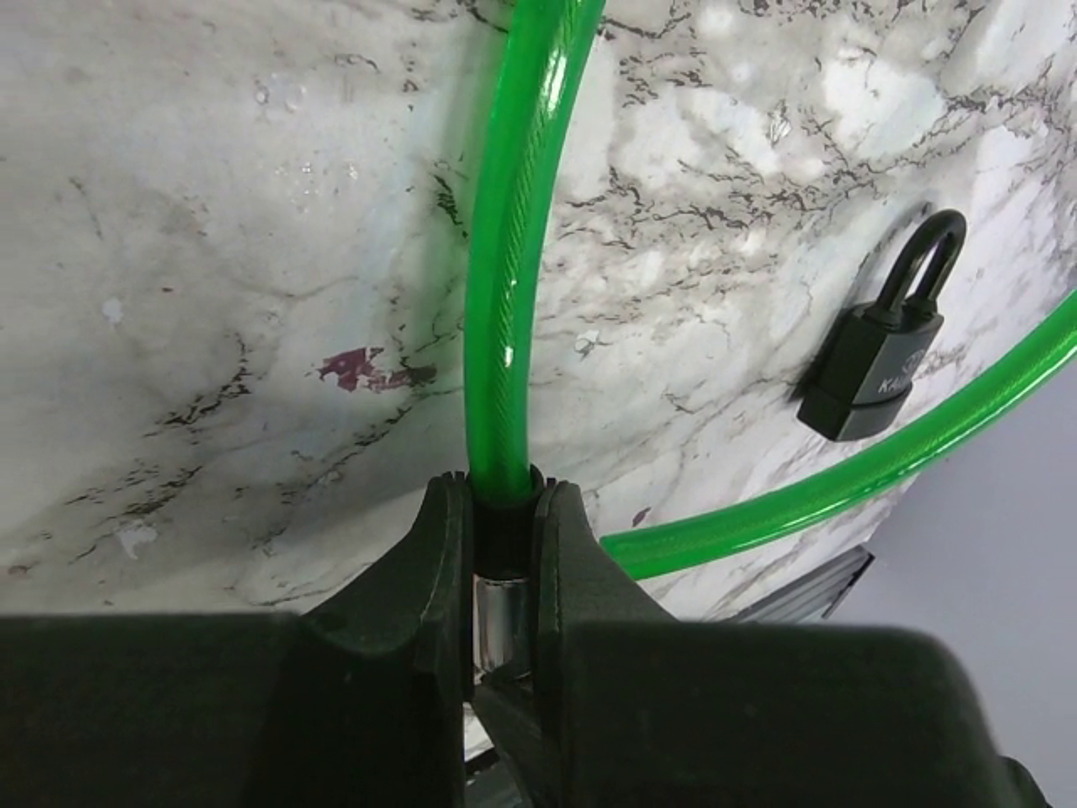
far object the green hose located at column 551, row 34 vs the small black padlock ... the small black padlock
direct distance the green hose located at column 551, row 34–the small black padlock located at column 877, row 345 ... 19cm
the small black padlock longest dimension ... 9cm
